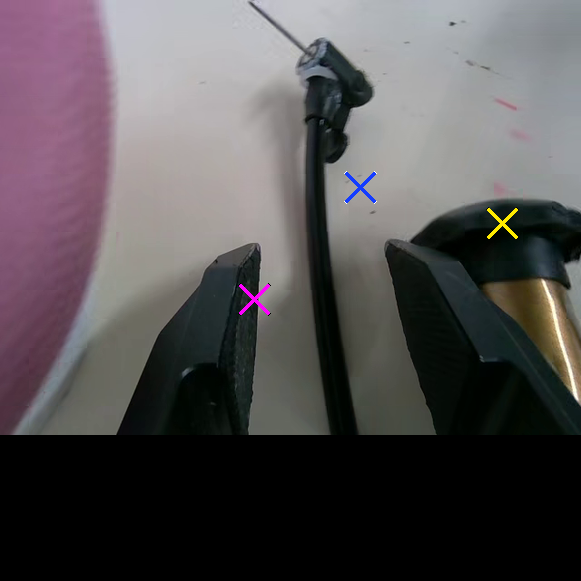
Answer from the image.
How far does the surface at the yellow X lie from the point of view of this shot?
9.1 cm.
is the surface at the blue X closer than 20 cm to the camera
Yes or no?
Yes.
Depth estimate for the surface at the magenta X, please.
8.7 cm.
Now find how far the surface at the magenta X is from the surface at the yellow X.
6.5 cm.
